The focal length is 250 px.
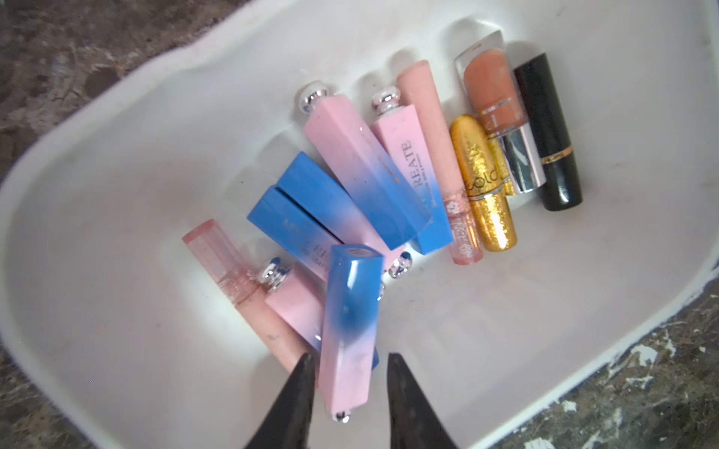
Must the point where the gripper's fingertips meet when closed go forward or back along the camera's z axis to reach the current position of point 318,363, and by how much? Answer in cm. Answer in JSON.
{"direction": "forward", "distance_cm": 4.9}

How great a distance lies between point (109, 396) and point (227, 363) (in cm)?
6.0

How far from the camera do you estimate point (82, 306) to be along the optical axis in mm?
87

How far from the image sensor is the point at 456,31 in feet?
0.43

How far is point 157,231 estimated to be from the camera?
12.6cm

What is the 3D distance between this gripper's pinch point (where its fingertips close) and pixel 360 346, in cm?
2.0

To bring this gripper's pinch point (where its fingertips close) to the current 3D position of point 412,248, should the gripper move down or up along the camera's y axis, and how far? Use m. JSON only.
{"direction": "up", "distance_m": 0.037}

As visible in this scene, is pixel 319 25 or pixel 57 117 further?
pixel 57 117

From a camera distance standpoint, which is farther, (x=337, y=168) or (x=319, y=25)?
(x=337, y=168)

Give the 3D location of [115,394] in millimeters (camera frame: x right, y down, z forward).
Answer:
(-80, 55, 85)

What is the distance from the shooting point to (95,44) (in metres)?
0.12

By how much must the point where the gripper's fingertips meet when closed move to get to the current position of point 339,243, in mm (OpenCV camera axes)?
(-6, -41, 33)

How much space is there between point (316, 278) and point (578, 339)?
0.404ft

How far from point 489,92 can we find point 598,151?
0.07m

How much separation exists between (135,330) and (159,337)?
0.01 meters

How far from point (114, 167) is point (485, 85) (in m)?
0.16

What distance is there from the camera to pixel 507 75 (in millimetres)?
124

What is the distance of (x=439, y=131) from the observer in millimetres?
128

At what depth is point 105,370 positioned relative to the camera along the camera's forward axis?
86 mm

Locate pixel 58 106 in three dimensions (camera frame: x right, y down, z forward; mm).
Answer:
(-138, -52, 118)

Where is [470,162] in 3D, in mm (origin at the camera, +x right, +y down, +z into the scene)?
(63, -30, 133)

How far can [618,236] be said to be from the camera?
12.8 centimetres

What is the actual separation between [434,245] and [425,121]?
60mm

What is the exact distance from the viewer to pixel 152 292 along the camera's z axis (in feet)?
0.39
